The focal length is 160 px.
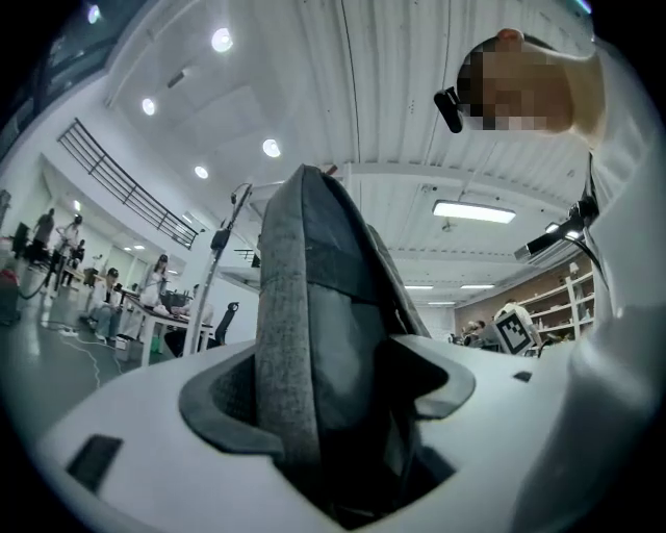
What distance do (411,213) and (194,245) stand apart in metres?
5.592

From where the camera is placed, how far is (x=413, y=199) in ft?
5.647

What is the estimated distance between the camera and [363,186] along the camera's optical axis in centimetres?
168.6

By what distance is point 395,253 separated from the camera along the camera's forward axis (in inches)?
108.54

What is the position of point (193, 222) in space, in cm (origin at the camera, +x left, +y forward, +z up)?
(428.5, 376.5, 132.1)

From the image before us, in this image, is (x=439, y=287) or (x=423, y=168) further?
(x=439, y=287)

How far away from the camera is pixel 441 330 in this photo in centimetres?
420.3

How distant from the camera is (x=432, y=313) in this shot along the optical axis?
14.490 feet

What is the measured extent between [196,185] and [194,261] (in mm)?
2597

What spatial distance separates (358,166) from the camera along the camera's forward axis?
1.398 metres

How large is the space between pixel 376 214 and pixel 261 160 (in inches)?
64.40

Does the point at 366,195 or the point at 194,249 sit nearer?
the point at 366,195

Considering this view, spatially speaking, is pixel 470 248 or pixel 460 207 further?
pixel 470 248

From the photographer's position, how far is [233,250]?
3.796 m

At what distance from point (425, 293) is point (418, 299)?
350mm

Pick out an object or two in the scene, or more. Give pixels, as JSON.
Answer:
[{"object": "backpack", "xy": [313, 313]}]

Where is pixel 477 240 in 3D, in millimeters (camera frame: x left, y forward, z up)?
(-2433, 2099, 415)

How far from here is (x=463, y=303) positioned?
4.082 metres
